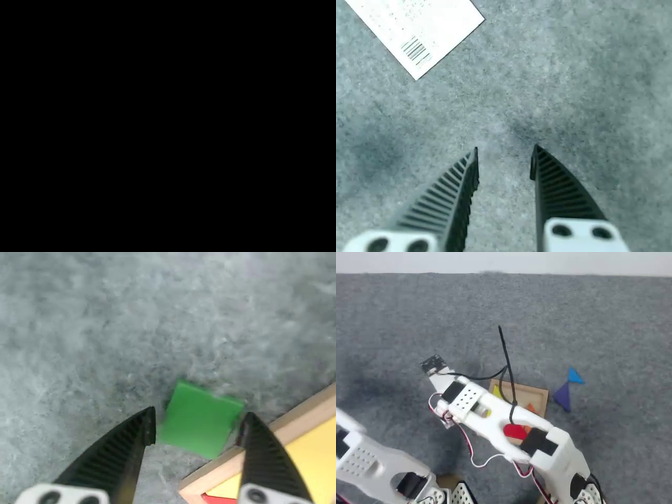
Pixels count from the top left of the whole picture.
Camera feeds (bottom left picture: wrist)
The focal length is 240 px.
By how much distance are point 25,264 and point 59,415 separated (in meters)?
0.080

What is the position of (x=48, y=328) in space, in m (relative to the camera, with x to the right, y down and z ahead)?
(-0.064, -0.026, 0.124)

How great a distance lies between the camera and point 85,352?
12.9 cm

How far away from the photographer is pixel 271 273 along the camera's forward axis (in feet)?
0.366

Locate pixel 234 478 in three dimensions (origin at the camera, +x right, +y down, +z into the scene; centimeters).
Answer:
(3.7, 6.0, 14.1)

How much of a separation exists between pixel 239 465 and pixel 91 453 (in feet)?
0.286

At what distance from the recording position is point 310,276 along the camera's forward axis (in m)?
0.111

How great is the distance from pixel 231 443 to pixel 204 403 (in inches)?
1.29

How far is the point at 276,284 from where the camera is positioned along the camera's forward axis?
113 millimetres

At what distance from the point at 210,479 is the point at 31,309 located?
13.6cm

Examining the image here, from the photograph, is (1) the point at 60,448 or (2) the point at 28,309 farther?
(1) the point at 60,448

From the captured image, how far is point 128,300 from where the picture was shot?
4.62 inches

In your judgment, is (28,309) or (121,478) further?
(28,309)

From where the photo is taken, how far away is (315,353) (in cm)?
12.3

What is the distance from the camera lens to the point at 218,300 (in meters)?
0.117

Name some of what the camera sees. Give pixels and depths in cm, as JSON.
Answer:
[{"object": "square wooden tray", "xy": [227, 463], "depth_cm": 13.8}]

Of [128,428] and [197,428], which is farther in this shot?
[197,428]

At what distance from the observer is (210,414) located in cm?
13.2
